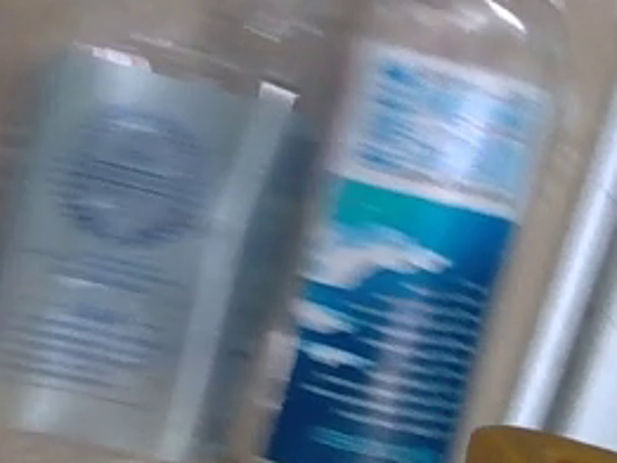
depth of point (x=62, y=93)
Answer: 17.5 cm.
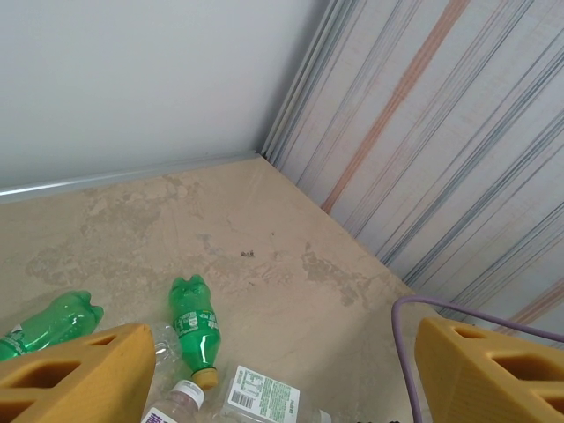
depth of point (x=99, y=112)
Answer: 67.0 cm.
